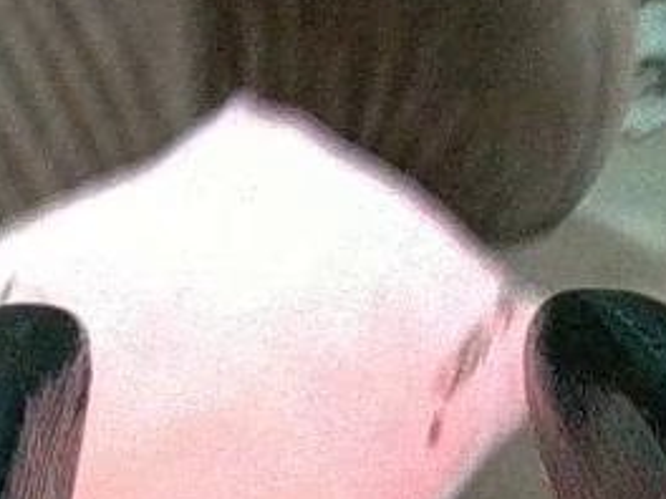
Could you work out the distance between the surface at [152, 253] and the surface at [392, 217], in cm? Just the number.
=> 13.8
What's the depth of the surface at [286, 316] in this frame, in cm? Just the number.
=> 47.4
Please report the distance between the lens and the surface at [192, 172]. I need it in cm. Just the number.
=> 53.9
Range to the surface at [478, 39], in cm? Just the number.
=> 68.9
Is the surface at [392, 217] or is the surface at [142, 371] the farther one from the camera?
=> surface at [392, 217]
